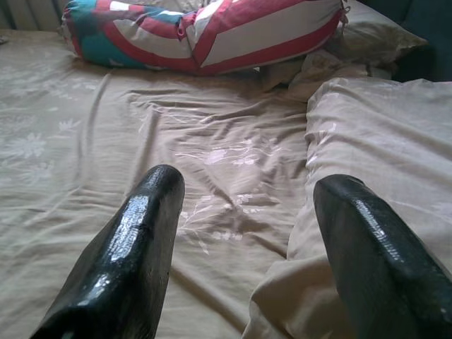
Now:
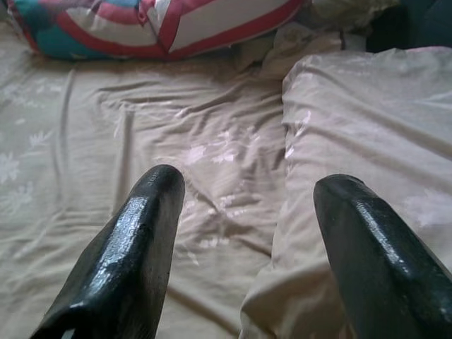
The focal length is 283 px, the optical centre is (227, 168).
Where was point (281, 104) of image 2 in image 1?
[304, 121]
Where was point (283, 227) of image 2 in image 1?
[302, 223]
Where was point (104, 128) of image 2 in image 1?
[130, 124]
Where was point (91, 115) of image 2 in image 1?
[120, 111]
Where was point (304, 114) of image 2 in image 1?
[328, 126]
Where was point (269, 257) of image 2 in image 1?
[283, 256]
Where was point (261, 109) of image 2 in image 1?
[284, 124]
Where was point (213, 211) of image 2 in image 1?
[229, 206]
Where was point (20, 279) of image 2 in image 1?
[25, 244]
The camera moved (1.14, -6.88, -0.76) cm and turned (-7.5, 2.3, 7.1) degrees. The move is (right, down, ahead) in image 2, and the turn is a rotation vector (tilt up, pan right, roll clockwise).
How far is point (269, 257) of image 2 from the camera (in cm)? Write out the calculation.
In image 1: (283, 256)
Lens distortion: small
Without the rotation = (283, 256) rotated by (7.5, -2.3, -7.1) degrees = (278, 210)
Shift in y = 210 - 257 = -47 px
Pixels from centre = 210 - 168 = 42 px
Depth = (focal length * move down - pixels from centre * move ahead) / shift = (283 * (-6.88) - 42 * (-0.76)) / (-47) = (-1947.04 - (-31.92)) / (-47) = -1915.12 / (-47) = 40.7 cm
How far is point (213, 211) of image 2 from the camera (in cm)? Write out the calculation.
In image 1: (229, 206)
Lens distortion: small
Without the rotation = (229, 206) rotated by (7.5, -2.3, -7.1) degrees = (220, 169)
Shift in y = 169 - 211 = -42 px
Pixels from centre = 169 - 168 = 1 px
Depth = (focal length * move down - pixels from centre * move ahead) / shift = (283 * (-6.88) - 1 * (-0.76)) / (-42) = (-1947.04 - (-0.76)) / (-42) = -1946.28 / (-42) = 46.3 cm
